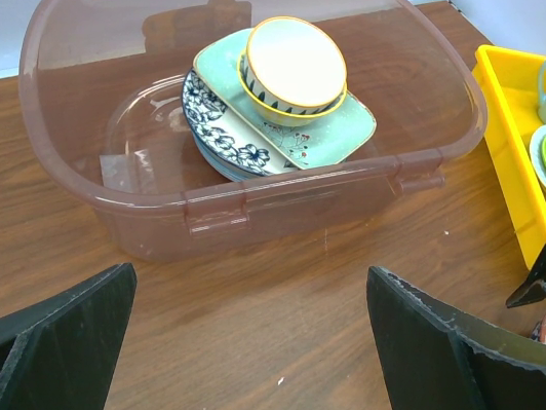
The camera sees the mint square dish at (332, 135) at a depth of 470 mm.
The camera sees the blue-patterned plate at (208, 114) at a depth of 467 mm.
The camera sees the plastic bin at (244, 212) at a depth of 295 mm.
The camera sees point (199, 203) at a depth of 278 mm.
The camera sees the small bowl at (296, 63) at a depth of 417 mm.
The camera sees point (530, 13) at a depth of 735 mm.
